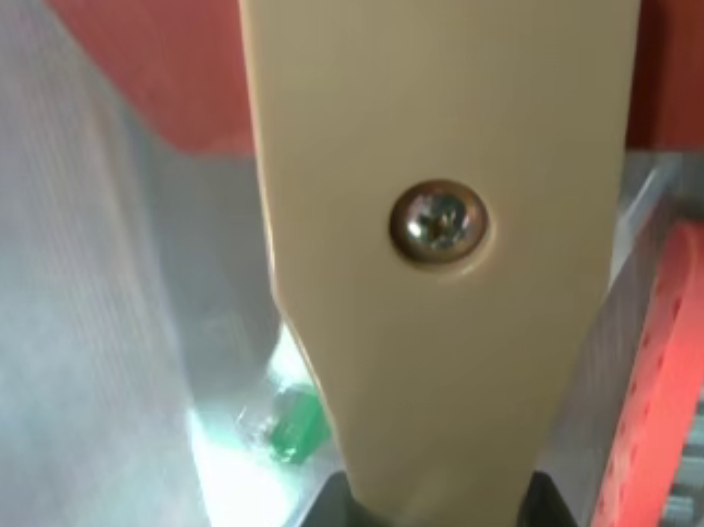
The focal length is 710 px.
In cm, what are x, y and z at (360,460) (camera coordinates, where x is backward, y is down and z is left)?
(-7.6, 2.1, -0.1)

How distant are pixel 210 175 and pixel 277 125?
0.129 metres

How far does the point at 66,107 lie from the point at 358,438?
0.144 metres

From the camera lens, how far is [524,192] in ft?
0.200

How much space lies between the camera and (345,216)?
0.063 m

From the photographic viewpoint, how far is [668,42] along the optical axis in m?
0.057

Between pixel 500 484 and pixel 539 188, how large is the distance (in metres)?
0.035

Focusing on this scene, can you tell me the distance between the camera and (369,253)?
65 millimetres

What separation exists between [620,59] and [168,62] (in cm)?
3.8

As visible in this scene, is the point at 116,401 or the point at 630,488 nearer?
the point at 630,488

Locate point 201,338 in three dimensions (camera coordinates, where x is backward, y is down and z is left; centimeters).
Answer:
(-20.4, 2.1, 4.1)

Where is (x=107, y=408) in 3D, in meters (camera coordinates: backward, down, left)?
(-0.219, 0.043, 0.071)

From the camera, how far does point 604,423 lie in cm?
19.1

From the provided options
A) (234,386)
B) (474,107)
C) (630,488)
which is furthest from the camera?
(234,386)

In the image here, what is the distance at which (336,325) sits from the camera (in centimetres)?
6.9

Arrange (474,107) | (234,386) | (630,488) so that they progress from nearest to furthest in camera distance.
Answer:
(474,107) < (630,488) < (234,386)

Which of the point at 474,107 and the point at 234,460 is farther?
the point at 234,460

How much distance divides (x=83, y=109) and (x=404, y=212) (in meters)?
0.144

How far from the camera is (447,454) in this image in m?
0.075

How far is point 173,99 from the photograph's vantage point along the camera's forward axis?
0.064 metres

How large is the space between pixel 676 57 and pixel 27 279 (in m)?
0.191

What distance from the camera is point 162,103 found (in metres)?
0.065

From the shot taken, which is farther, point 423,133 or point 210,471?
point 210,471
